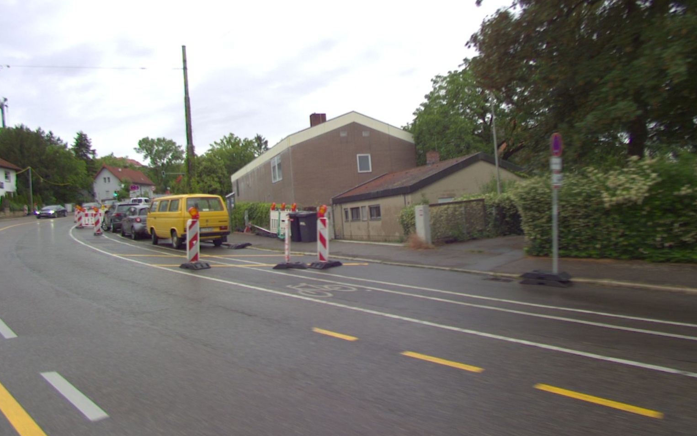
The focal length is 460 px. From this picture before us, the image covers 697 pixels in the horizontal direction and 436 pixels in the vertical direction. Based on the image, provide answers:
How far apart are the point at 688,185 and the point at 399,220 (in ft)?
60.2

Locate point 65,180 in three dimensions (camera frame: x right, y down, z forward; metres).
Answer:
(-42.36, -5.47, 66.61)

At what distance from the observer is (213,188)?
68.2 metres

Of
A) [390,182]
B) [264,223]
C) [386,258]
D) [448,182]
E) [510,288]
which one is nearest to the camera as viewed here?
[510,288]

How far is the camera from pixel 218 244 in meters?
16.4

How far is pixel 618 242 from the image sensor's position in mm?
9746

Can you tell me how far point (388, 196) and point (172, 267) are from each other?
16887mm

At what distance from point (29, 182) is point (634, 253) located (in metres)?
66.1

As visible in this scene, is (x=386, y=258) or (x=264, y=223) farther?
(x=264, y=223)

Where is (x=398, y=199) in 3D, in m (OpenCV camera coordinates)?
(2.93, -1.07, 26.72)

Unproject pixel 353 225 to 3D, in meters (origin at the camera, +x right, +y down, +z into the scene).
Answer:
(0.39, 0.49, 32.82)

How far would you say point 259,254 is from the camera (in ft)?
50.6

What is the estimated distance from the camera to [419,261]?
1196 cm

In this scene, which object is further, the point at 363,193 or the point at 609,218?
the point at 363,193

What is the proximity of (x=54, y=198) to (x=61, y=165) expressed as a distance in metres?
8.91

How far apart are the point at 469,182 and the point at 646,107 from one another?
17156 millimetres

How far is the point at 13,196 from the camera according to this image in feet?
178

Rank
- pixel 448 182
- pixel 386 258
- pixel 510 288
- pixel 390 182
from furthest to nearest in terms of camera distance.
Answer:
pixel 390 182 → pixel 448 182 → pixel 386 258 → pixel 510 288

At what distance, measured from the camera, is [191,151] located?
25.5 metres

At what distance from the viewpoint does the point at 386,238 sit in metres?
28.4

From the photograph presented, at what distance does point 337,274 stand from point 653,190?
6.59 meters

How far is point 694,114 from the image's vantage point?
9.75 metres

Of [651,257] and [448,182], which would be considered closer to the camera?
[651,257]
